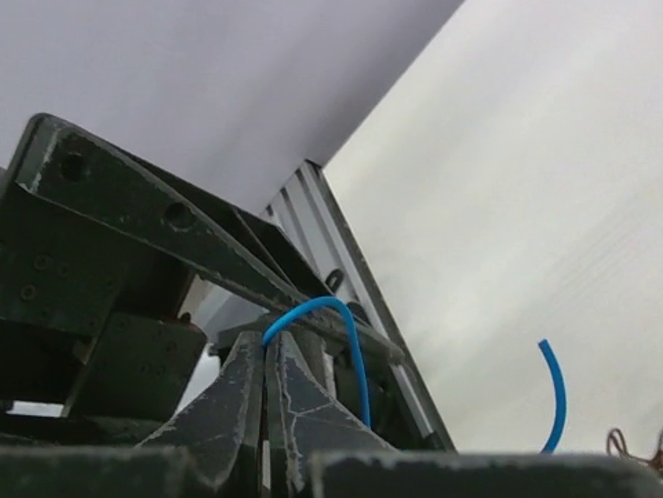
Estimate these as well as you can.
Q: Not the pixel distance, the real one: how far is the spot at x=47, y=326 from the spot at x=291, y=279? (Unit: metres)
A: about 0.084 metres
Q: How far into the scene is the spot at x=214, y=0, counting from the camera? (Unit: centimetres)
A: about 54.7 centimetres
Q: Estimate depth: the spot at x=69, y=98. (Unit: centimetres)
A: about 56.1 centimetres
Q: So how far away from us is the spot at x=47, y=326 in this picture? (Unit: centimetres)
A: about 17.3 centimetres
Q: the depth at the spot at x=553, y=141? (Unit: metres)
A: about 0.457 metres
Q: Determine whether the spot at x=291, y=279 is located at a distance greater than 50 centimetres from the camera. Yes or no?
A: no
